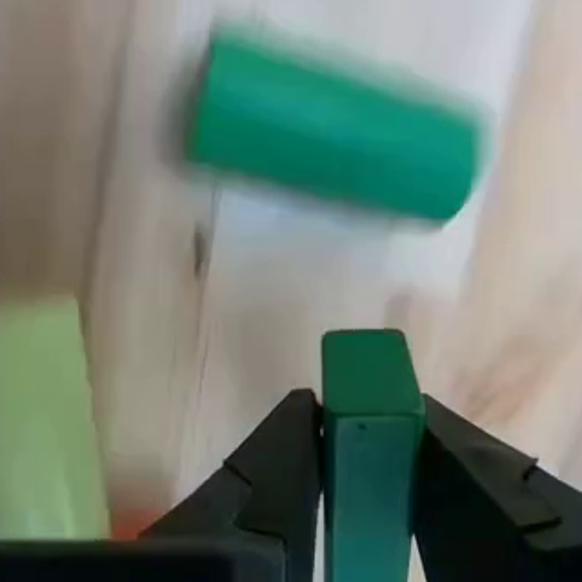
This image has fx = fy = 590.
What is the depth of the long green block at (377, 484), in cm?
9.0
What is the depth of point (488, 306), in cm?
16.7
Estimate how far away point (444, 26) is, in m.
0.147
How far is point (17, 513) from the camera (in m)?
0.114
